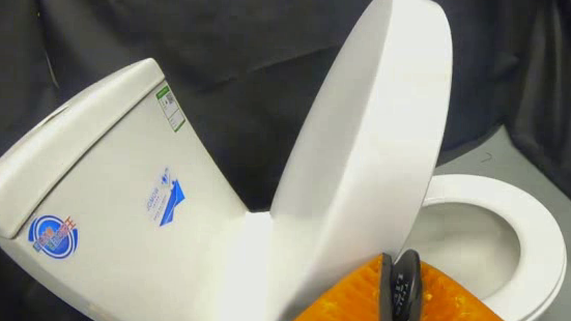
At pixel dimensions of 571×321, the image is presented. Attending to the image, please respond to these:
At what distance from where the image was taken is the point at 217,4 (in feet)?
3.030

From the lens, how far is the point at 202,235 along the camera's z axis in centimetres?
46.0

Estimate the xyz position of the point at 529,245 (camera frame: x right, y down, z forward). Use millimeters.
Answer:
(290, 141, 328)

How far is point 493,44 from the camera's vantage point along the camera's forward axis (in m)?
0.998

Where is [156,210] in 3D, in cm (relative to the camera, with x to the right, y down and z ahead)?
(-16.3, 7.3, 38.4)

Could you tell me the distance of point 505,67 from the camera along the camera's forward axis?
1041mm

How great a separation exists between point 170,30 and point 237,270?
849 mm

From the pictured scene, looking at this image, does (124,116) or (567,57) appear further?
(567,57)

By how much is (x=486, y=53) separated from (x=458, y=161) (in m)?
0.522

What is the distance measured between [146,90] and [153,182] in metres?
0.140

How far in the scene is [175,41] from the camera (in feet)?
3.230

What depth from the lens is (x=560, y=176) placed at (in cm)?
90.7

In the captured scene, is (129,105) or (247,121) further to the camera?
(247,121)

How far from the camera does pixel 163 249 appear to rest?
1.209 ft

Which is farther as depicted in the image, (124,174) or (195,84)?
(195,84)

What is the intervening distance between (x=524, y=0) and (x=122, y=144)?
4.196 ft

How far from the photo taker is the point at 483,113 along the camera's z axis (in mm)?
1184

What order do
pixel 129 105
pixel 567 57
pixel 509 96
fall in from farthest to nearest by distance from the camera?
pixel 509 96 > pixel 567 57 > pixel 129 105

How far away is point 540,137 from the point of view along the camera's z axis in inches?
40.25

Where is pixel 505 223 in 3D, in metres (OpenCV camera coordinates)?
(0.292, 0.113, 0.385)

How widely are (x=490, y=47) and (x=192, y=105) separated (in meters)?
1.127

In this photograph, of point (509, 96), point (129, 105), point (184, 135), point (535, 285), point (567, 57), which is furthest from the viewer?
point (509, 96)

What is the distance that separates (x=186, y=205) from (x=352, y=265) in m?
0.352
